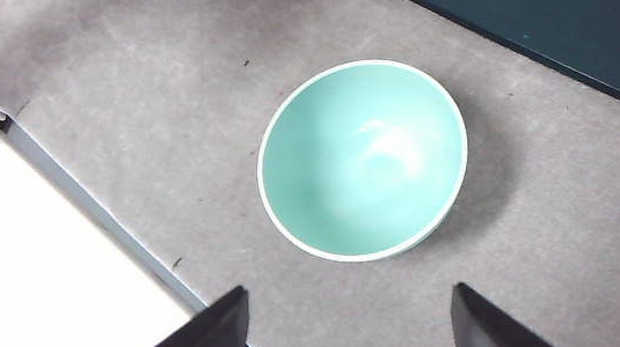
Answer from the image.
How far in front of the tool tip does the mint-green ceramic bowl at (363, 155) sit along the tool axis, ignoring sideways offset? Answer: 225 mm
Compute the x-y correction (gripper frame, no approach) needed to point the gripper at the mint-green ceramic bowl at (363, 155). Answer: Right: 10 mm, down: 40 mm
